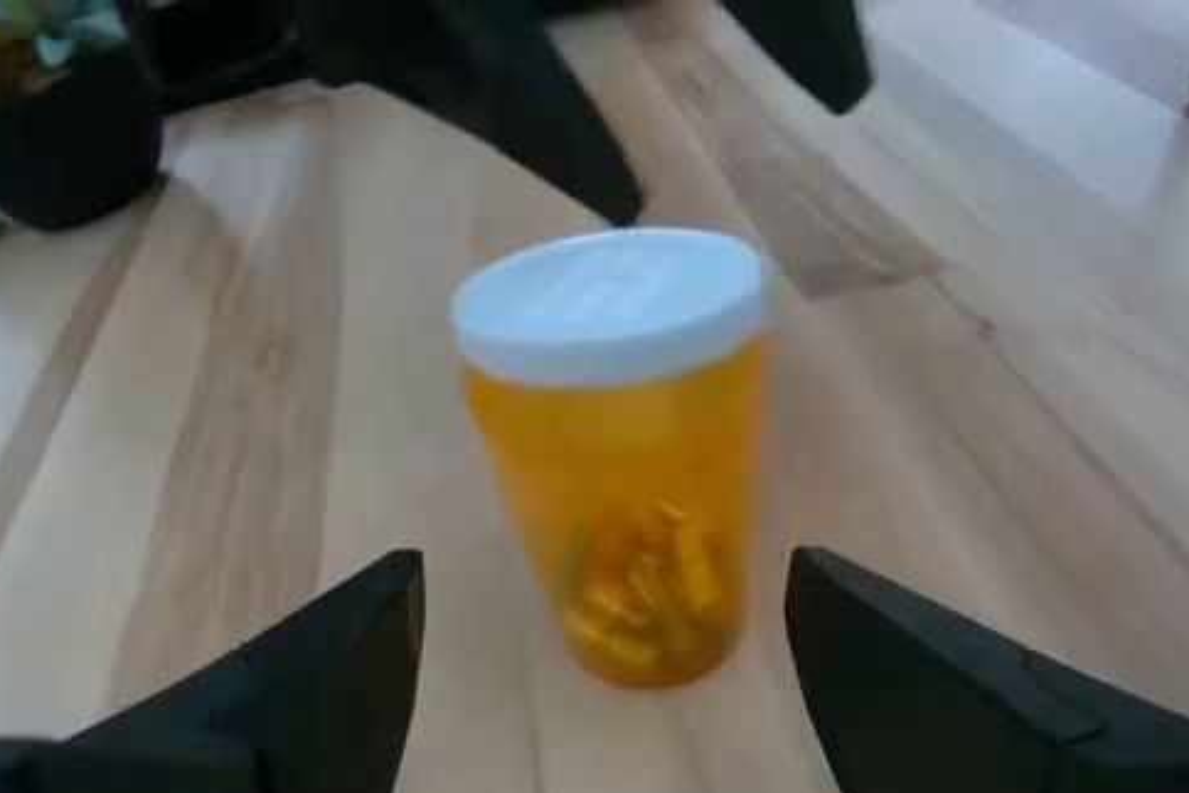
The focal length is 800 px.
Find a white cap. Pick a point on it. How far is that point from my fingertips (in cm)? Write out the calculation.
Where the fingertips would meet: pixel (612, 584), depth ≈ 10.9 cm
White cap: pixel (604, 309), depth ≈ 10.8 cm
Ahead = object depth - fingertip depth = 10.8 - 10.9 = -0.1 cm
Right of the fingertips ≈ -0.1 cm
Down from the fingertips ≈ -3.7 cm
Total distance = √(ahead² + right² + down²) = √((-0.1)² + (-0.1)² + (-3.7)²) = 3.7 cm
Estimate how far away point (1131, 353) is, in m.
0.18
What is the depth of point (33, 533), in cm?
21.0
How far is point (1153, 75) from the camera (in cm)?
25.6
